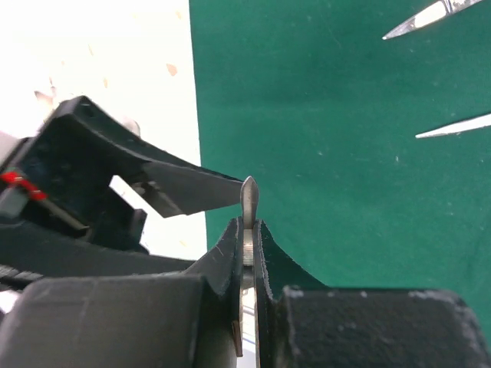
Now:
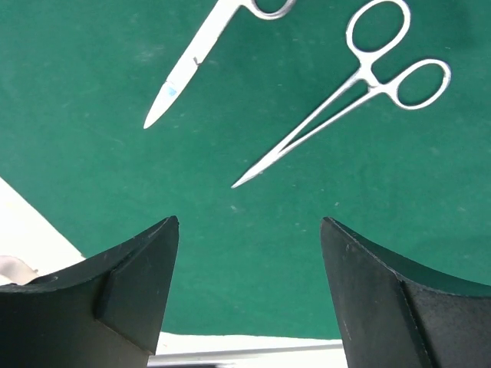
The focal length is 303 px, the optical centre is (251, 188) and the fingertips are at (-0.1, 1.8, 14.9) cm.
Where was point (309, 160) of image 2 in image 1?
out of view
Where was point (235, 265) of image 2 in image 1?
[346, 221]
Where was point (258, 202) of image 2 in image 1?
[428, 163]
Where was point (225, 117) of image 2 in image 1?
[471, 59]
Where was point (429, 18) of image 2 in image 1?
out of view
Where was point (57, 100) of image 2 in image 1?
out of view
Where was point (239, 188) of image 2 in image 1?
[421, 140]
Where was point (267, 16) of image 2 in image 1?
out of view
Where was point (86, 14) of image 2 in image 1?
out of view
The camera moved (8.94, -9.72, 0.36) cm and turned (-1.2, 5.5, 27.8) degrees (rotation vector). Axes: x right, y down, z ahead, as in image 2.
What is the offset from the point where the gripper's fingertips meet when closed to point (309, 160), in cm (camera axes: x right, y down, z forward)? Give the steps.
In image 1: out of view, so can't triangulate
Depth: about 21.9 cm
Right of the camera = (x - centre x) * depth / focal length = (309 - 251) * 21.9 / 303 = 4.2 cm
Down from the camera = (y - centre y) * depth / focal length = (160 - 188) * 21.9 / 303 = -2.0 cm
From the fingertips = (right, down, depth) - fingertips = (4.2, -2.0, 21.9) - (-0.1, 1.8, 14.9) = (4.3, -3.8, 7.0) cm
Would the fingertips close on that exact spot? no
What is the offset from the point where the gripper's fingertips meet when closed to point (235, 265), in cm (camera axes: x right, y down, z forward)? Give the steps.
In image 1: (346, 221)
Lens distortion: small
Without the rotation = (346, 221) rotated by (1.2, -5.5, -27.8) degrees = (319, 174)
Disparity in y = 174 - 265 = -91 px
Pixels from centre = 174 - 188 = -14 px
Depth = (focal length * move down - pixels from centre * move ahead) / disparity = (303 * (-9.72) - (-14) * 0.36) / (-91) = (-2945.16 - (-5.04)) / (-91) = -2940.12 / (-91) = 32.3 cm
Right of the camera = (x - centre x) * depth / focal length = (235 - 251) * 32.3 / 303 = -1.7 cm
Down from the camera = (y - centre y) * depth / focal length = (265 - 188) * 32.3 / 303 = 8.2 cm
From the fingertips = (right, down, depth) - fingertips = (-1.7, 8.2, 32.3) - (-0.1, 1.8, 14.9) = (-1.6, 6.4, 17.4) cm
Would the fingertips close on that exact spot? no
